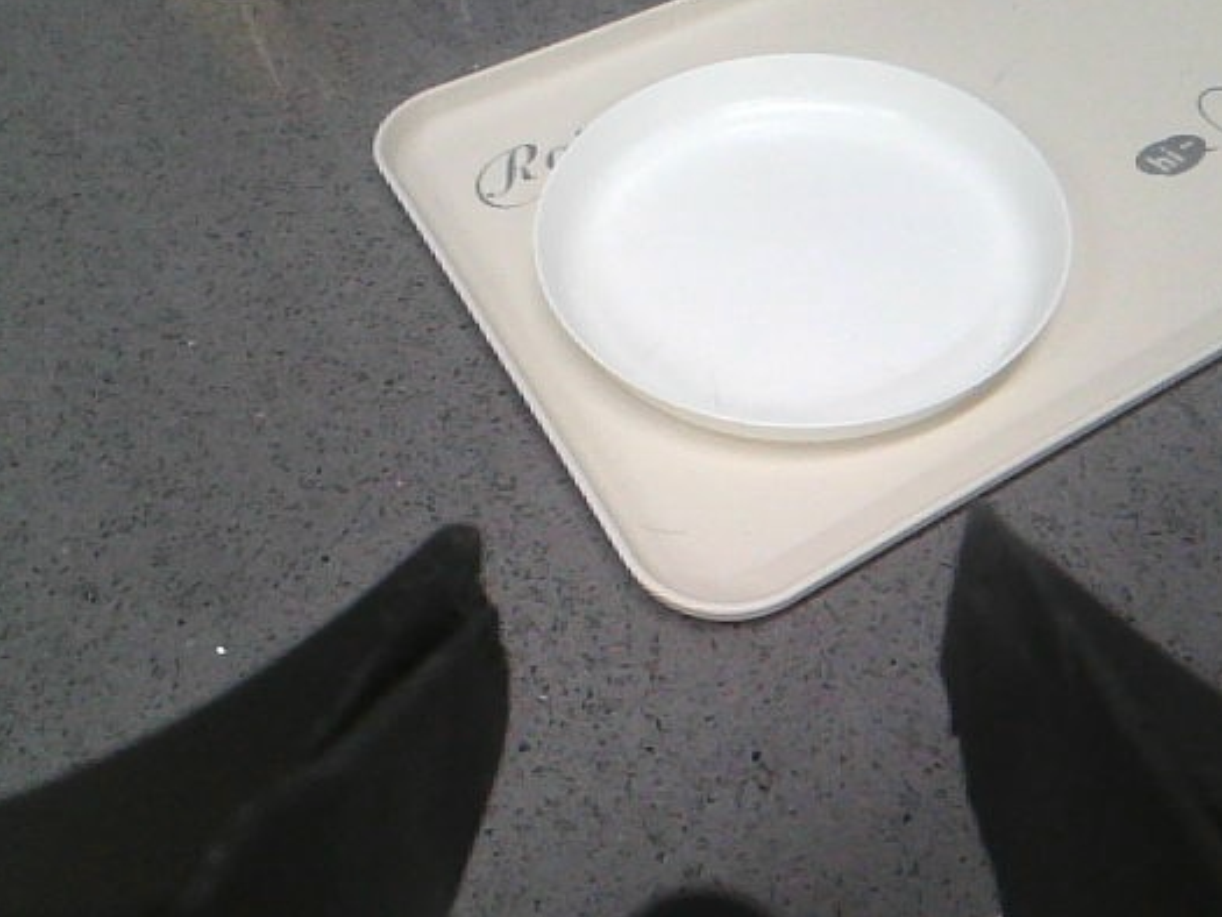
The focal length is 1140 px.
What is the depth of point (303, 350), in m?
0.39
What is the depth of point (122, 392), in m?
0.38
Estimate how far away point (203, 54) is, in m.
0.50
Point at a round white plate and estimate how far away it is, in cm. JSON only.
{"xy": [804, 247], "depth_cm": 40.4}
